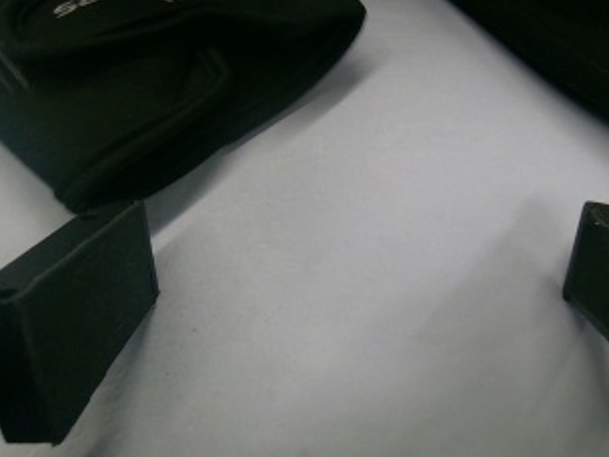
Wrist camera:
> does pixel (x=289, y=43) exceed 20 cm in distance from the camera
No.
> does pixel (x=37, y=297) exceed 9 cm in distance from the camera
No.
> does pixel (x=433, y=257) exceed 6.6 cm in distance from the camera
Yes.
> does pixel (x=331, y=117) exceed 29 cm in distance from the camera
No.
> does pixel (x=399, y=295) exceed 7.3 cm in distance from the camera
Yes.
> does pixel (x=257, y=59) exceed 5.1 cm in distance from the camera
Yes.
